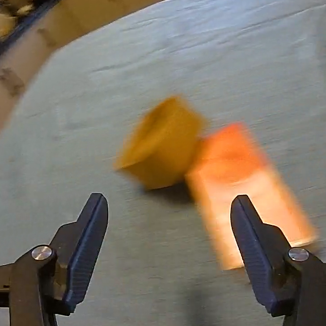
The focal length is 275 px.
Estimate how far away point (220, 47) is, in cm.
32.2
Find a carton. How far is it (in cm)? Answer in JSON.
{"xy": [247, 188], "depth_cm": 15.9}
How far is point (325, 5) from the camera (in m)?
0.288
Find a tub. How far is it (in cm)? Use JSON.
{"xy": [162, 143], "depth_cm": 17.5}
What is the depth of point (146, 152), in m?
0.181
